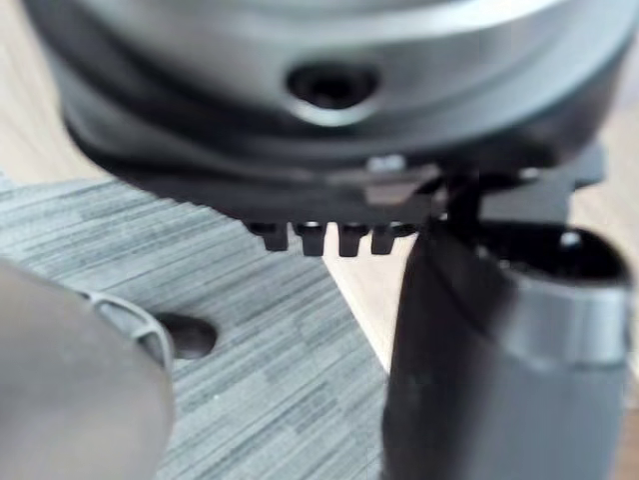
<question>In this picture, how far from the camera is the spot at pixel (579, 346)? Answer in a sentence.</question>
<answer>In camera coordinates, the spot at pixel (579, 346) has a depth of 3.8 cm.</answer>
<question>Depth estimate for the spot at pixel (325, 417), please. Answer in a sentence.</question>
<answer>The distance from the camera to the spot at pixel (325, 417) is 57.2 cm.</answer>
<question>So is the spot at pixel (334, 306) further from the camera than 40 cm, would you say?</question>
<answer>yes</answer>
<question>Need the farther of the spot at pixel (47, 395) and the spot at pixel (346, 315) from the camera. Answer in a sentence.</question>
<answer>Of the spot at pixel (47, 395) and the spot at pixel (346, 315), the camera is farther from the spot at pixel (346, 315).</answer>
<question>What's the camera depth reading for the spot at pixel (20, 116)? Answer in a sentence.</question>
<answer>From where the picture was taken, the spot at pixel (20, 116) is about 36.0 cm away.</answer>
